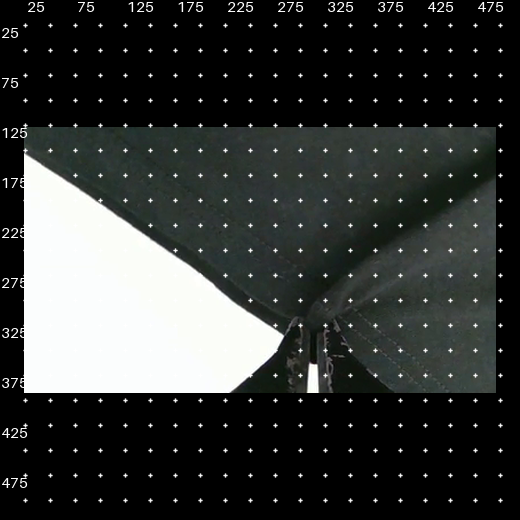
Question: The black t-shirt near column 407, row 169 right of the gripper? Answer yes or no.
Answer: Yes.

